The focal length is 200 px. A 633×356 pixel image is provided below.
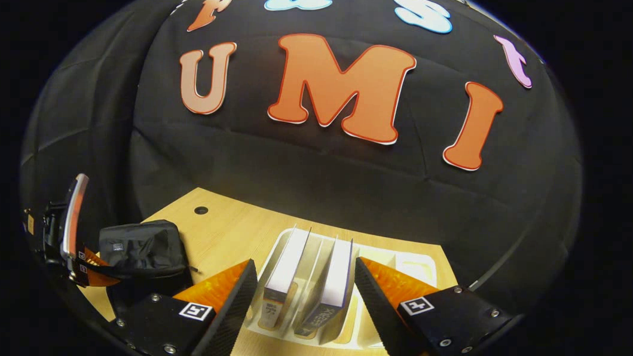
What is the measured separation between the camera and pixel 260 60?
437 millimetres

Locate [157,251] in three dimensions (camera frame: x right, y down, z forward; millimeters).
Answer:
(-375, 196, 310)

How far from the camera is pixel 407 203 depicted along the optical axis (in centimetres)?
54.8

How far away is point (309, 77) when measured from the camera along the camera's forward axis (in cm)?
43.5

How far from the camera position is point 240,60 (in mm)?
445

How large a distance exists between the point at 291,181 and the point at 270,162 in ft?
0.321

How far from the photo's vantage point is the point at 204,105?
54.5cm

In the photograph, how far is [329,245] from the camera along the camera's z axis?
36.6cm

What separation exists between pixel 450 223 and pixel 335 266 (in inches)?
21.46

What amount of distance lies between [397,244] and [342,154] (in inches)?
16.30

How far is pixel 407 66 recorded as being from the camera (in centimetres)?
36.1

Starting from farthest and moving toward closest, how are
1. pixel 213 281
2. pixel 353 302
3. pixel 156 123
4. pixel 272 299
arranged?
pixel 156 123, pixel 353 302, pixel 272 299, pixel 213 281

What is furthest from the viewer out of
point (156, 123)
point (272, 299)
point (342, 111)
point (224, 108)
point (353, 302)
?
point (156, 123)

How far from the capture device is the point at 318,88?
1.459 ft

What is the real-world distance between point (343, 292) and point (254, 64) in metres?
0.618

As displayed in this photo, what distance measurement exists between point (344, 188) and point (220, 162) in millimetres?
455

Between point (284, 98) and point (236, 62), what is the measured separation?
22.0cm

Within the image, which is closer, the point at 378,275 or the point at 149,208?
the point at 378,275

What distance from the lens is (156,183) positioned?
74.2 centimetres

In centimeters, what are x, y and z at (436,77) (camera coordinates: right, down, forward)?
(31.0, -29.0, 35.4)

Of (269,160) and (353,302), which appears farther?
(269,160)

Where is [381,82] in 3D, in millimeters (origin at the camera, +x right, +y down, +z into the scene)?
(164, -264, 401)

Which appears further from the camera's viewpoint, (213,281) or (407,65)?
(407,65)
